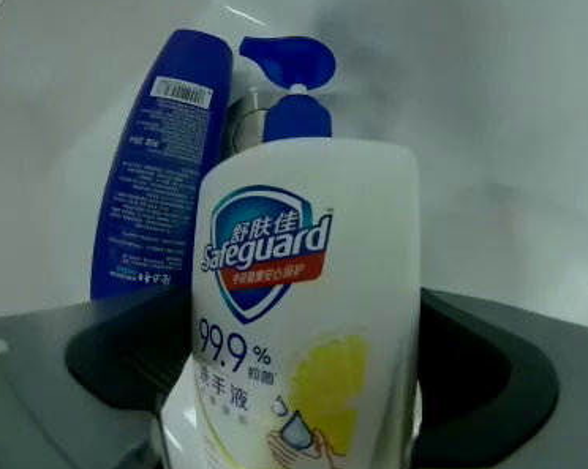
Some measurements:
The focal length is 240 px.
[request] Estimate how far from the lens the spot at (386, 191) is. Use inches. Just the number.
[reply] 3.1
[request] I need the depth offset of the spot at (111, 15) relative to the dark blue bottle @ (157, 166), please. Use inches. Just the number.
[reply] 1.1
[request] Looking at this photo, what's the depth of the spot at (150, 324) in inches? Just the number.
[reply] 3.2
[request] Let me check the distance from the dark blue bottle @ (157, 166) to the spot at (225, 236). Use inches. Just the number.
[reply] 2.3
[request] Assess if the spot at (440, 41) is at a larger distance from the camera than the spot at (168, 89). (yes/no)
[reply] No.
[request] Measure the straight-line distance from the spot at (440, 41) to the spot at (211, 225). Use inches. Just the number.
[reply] 4.8
